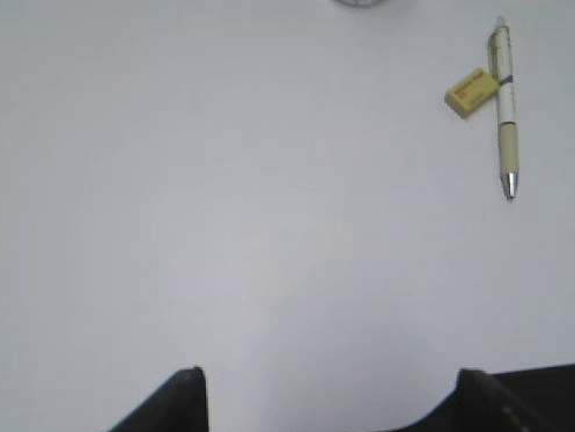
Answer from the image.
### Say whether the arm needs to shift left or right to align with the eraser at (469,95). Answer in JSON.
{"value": "right"}

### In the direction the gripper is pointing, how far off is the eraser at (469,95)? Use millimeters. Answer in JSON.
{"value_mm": 306}

